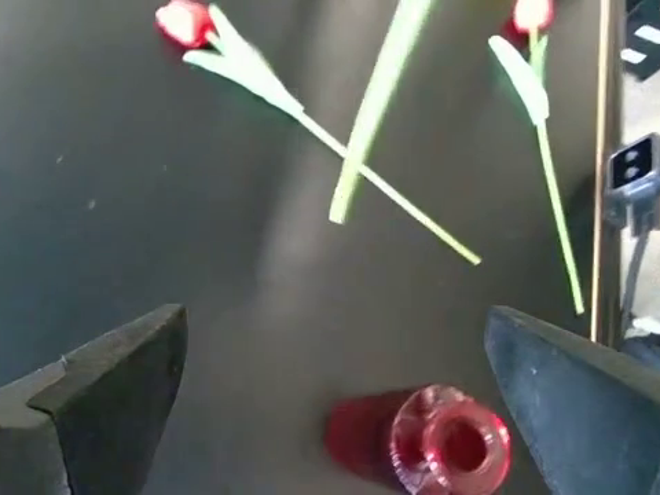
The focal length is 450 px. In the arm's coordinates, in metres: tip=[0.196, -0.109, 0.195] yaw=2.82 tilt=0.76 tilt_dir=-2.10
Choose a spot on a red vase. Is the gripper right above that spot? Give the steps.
Red vase: at (418, 439)
Spot straight below the gripper: (258, 395)
Error right in the image ≈ 0.056 m
Error up in the image ≈ -0.026 m
Image right, in the arm's axes = (cos(yaw), sin(yaw)) = (cos(2.82), sin(2.82)) = (-0.949, 0.316)
Image up, in the arm's axes = (-sin(yaw), cos(yaw)) = (-0.316, -0.949)
Move = error right × image right + error up × image up = 0.056 × (-0.949, 0.316) + (-0.026) × (-0.316, -0.949) = (-0.045, 0.042) m
Goal = tip + move = (0.196, -0.109) + (-0.045, 0.042) = (0.151, -0.067) m
Distance to move = √((-0.045)² + 0.042²) = 0.062 m
Lined up (within 0.02 m)? 0.062 ≥ 0.02, so no
